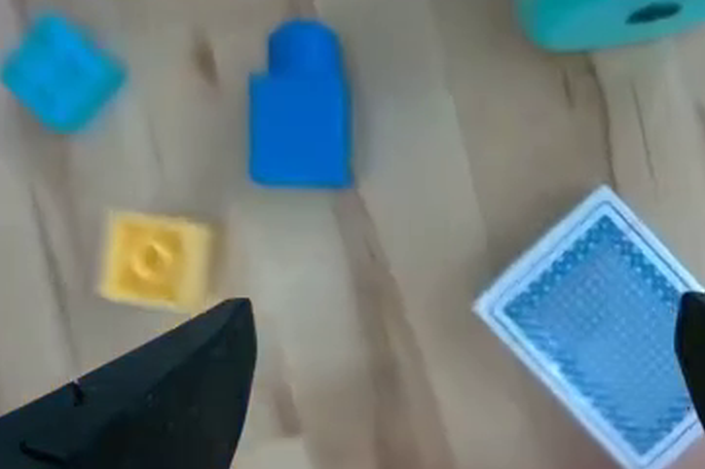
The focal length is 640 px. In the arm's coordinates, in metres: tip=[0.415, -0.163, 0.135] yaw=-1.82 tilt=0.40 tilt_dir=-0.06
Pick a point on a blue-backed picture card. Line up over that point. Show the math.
Blue-backed picture card: pixel (608, 347)
Going straight down, the gripper lands at: (477, 281)
Error right in the picture: about 0.047 m
Error up in the picture: about -0.023 m
Picture right, in the arm's axes = (cos(yaw), sin(yaw)) = (cos(-1.82), sin(-1.82)) = (-0.247, -0.969)
Picture up, in the arm's axes = (-sin(yaw), cos(yaw)) = (0.969, -0.247)
Move = error right * picture right + error up * picture up = 0.047 * (-0.247, -0.969) + (-0.023) * (0.969, -0.247) = (-0.034, -0.040) m
Goal = tip + move = (0.415, -0.163) + (-0.034, -0.040) = (0.381, -0.203) m
Distance to move = sqrt((-0.034)^2 + (-0.040)^2) = 0.052 m
Lined up before moving (within 0.02 m)? 0.052 >= 0.02, so no
